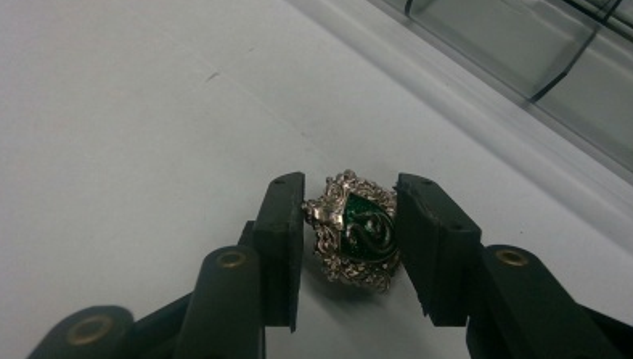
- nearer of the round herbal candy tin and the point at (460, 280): can't see any round herbal candy tin
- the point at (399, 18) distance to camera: 15.1 cm
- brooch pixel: (352, 229)
